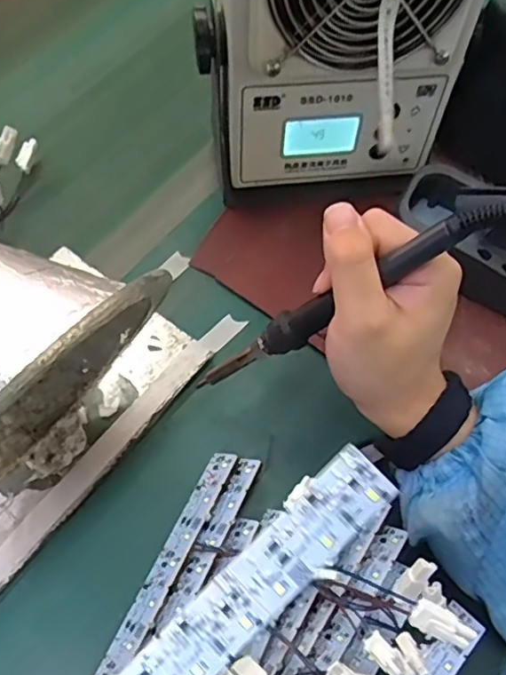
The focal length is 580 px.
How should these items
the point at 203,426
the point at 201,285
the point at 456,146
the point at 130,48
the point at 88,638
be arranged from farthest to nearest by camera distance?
the point at 130,48
the point at 456,146
the point at 201,285
the point at 203,426
the point at 88,638

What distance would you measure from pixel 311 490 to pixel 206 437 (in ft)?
0.562

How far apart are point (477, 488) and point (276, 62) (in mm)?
270

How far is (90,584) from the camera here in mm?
329

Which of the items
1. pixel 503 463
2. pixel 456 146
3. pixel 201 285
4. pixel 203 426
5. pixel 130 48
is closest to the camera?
pixel 503 463

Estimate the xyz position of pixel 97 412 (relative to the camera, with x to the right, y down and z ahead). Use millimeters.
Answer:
(-102, 50, 382)

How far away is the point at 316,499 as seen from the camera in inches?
8.25

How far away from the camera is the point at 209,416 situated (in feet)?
1.252

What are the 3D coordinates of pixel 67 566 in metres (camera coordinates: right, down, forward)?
(-0.110, 0.135, 0.334)

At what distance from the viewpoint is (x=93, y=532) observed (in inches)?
13.54

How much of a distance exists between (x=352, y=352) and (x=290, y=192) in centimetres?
22.0

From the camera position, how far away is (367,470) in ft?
0.692

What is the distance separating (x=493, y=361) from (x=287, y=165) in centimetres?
20.9

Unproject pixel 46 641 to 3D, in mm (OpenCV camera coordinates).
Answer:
(-116, 170, 313)

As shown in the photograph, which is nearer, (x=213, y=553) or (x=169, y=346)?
(x=213, y=553)

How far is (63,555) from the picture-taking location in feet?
1.106

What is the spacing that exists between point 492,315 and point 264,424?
0.190m

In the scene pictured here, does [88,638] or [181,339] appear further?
[181,339]

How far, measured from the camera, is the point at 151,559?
13.21 inches

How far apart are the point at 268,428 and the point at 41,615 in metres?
0.175

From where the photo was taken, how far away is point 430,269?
0.283 meters

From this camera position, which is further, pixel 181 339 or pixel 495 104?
pixel 495 104

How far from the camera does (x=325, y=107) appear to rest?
41.3 centimetres
